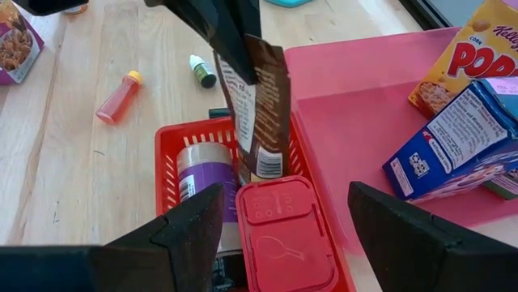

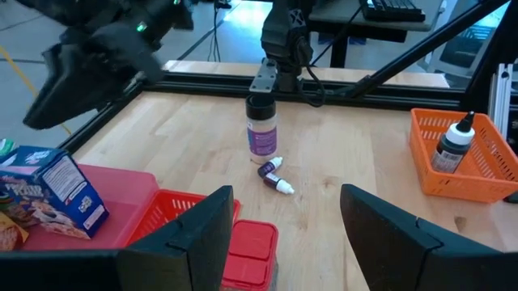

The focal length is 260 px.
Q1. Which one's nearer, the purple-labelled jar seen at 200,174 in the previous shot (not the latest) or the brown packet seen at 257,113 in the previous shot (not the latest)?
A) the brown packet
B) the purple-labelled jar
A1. A

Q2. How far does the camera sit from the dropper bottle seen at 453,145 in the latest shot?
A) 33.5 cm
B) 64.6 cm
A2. A

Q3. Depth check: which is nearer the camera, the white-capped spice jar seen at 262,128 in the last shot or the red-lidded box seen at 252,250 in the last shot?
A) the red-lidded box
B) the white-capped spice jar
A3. A

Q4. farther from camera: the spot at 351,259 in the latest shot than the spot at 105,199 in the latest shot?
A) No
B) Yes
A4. A

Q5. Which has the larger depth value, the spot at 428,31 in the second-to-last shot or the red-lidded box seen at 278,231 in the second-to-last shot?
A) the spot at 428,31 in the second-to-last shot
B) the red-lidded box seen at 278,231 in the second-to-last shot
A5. A

